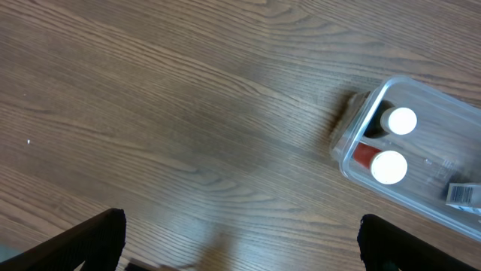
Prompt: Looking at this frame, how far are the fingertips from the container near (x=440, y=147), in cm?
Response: About 41.6 cm.

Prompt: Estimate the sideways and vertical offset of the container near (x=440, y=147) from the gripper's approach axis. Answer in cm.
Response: Right: 30.8 cm, then down: 10.9 cm.

